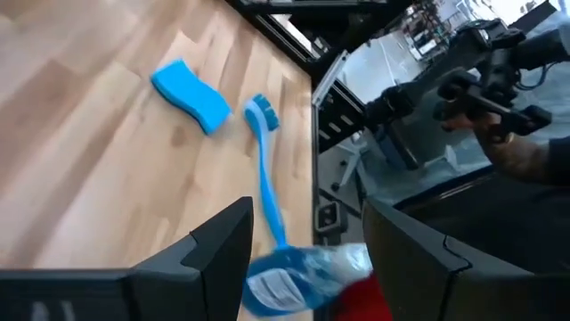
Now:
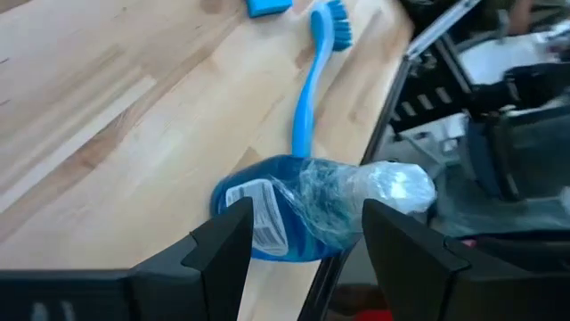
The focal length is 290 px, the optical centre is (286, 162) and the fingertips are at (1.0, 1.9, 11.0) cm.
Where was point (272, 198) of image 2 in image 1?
[288, 279]
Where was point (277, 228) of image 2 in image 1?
[295, 295]
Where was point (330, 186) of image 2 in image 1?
[325, 267]
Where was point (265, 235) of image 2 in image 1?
[287, 300]
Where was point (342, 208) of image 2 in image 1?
[335, 276]
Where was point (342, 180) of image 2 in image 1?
[330, 262]
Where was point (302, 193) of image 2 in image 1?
[308, 273]
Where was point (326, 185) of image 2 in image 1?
[322, 266]
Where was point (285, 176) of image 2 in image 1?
[294, 265]
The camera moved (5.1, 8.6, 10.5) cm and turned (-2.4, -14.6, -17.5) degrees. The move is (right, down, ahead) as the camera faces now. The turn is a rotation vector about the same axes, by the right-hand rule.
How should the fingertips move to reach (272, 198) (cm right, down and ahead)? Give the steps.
In image 1: (288, 279)
Lens distortion: small
With the camera's turn undone = (288, 279) rotated by (2.4, 14.6, 17.5) degrees = (328, 274)
Shift in y = 274 - 198 = 76 px
Pixels from centre = 274 - 162 = 112 px
Depth = (focal length × move down - pixels from centre × move ahead) / shift = (290 × 8.6 - 112 × 10.5) / 76 = (2494 - 1176) / 76 = 1318 / 76 = 17.3 cm
Right of the camera = (x - centre x) × depth / focal length = (272 - 286) × 17.3 / 290 = -0.8 cm
Down from the camera = (y - centre y) × depth / focal length = (198 - 162) × 17.3 / 290 = 2.1 cm
From the fingertips = (right, down, depth) - fingertips = (-0.8, 2.1, 17.3) - (1.0, 1.9, 11.0) = (-1.8, 0.2, 6.3) cm
Would closing now pinch that exact spot? no
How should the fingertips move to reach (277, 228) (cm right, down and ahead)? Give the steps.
In image 1: (295, 295)
Lens distortion: small
With the camera's turn undone = (295, 295) rotated by (2.4, 14.6, 17.5) degrees = (329, 291)
Shift in y = 291 - 228 = 63 px
Pixels from centre = 291 - 162 = 129 px
Depth = (focal length × move down - pixels from centre × move ahead) / shift = (290 × 8.6 - 129 × 10.5) / 63 = (2494 - 1354.5) / 63 = 1139.5 / 63 = 18.1 cm
Right of the camera = (x - centre x) × depth / focal length = (277 - 286) × 18.1 / 290 = -0.6 cm
Down from the camera = (y - centre y) × depth / focal length = (228 - 162) × 18.1 / 290 = 4.1 cm
From the fingertips = (right, down, depth) - fingertips = (-0.6, 4.1, 18.1) - (1.0, 1.9, 11.0) = (-1.6, 2.2, 7.1) cm
Would closing now pinch that exact spot? no
